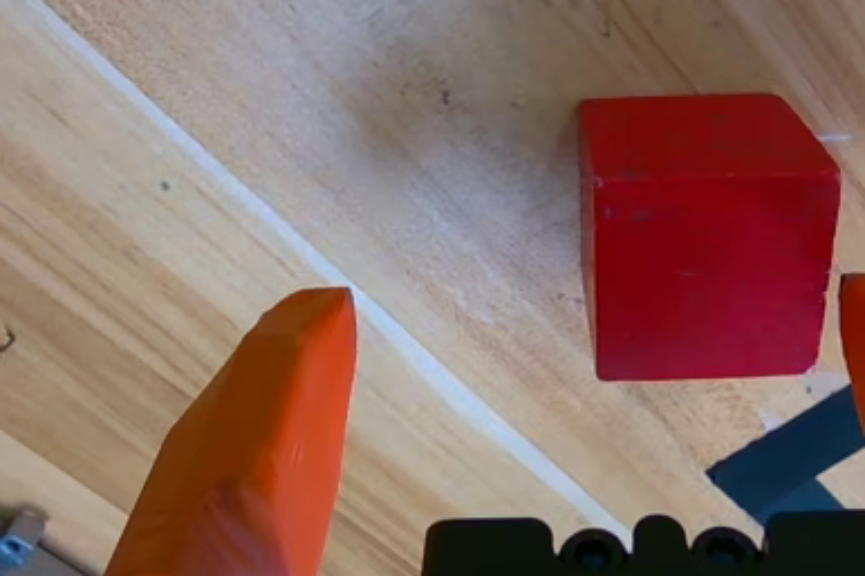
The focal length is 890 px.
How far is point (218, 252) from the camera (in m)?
0.188
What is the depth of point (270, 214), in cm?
18.4
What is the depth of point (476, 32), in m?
0.168
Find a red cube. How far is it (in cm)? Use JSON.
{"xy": [709, 191], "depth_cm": 14.0}
